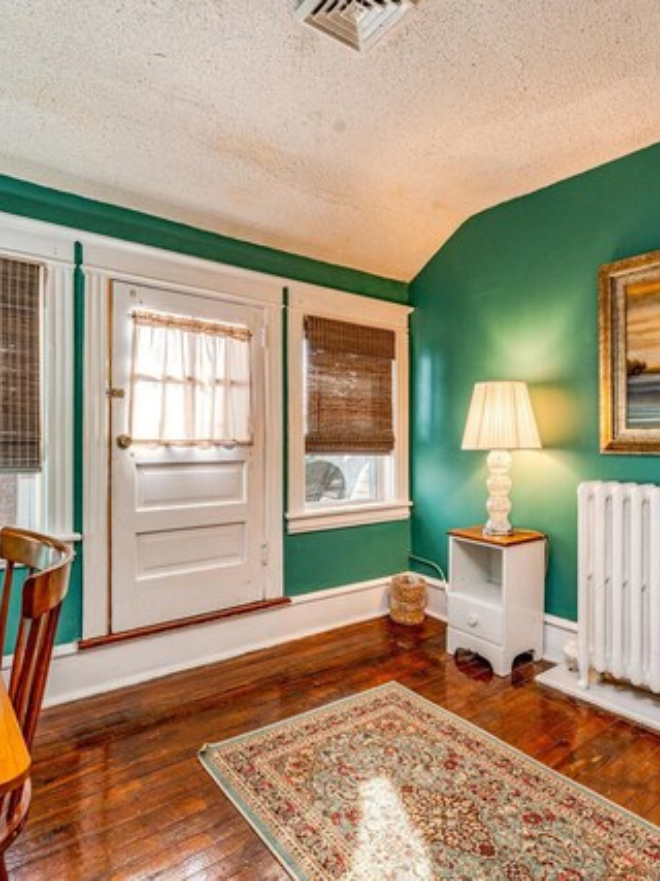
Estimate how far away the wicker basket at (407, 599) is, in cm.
340.0
